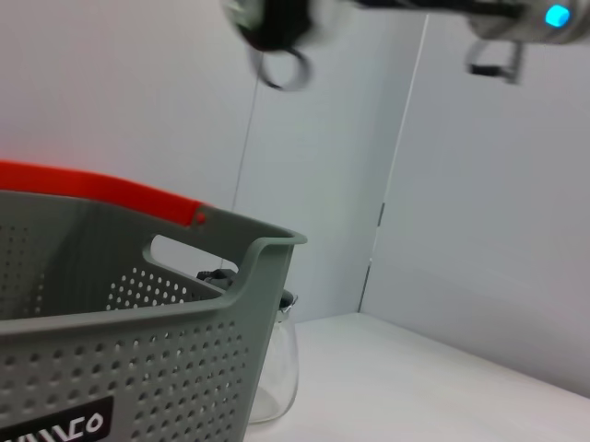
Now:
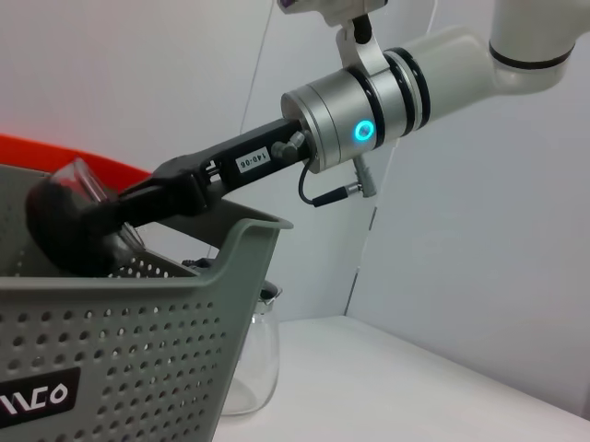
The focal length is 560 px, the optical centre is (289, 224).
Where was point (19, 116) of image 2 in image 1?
[33, 143]
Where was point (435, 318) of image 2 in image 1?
[449, 310]
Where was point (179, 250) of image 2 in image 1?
[193, 261]
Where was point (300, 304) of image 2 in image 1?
[315, 304]
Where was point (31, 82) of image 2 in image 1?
[42, 109]
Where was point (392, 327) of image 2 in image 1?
[407, 321]
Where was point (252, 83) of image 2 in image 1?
[256, 91]
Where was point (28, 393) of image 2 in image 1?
[66, 425]
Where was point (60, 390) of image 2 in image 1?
[95, 419]
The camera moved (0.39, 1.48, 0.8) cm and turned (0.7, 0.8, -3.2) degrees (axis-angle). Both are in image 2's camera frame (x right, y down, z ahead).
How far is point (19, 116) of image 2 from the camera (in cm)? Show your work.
Match in image 1: (33, 143)
Lens distortion: small
With the camera's turn undone = (33, 143) rotated by (-0.7, -0.8, 3.2) degrees = (29, 135)
Disparity in y = 135 - 116 = 19 px
Pixels from centre = 135 - 224 = -89 px
Depth = (focal length * move down - pixels from centre * move ahead) / disparity = (560 * 1.48 - (-89) * 0.8) / 19 = (828.8 - (-71.2)) / 19 = 900 / 19 = 47.4 cm
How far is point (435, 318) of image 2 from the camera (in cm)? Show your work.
Match in image 1: (449, 310)
Lens distortion: small
With the camera's turn undone = (449, 310) rotated by (-0.7, -0.8, 3.2) degrees = (436, 325)
Disparity in y = 325 - 318 = 7 px, too small to triangulate
Depth: about 93.5 cm
